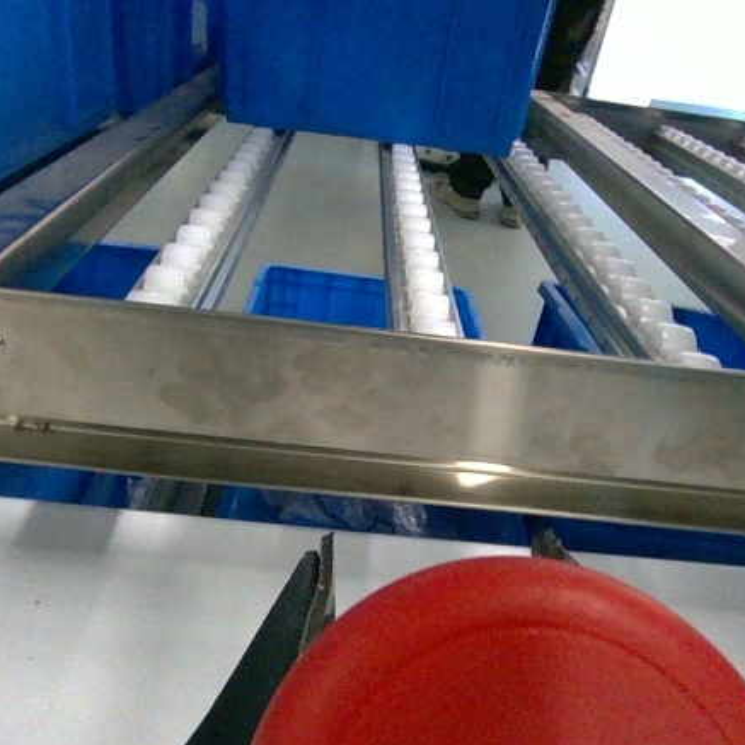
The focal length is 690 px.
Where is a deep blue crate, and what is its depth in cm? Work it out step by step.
Location: (421, 72)
Opposite edges: (224, 77), (532, 77)
Apparent size = 532 - 224 = 308 px
Physical size ~ 31.9 cm
Depth = focal length * physical size / apparent size = 690 * 31.9 / 308 = 71.5 cm
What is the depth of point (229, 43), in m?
0.682
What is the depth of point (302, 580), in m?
0.090
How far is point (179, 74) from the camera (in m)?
0.737
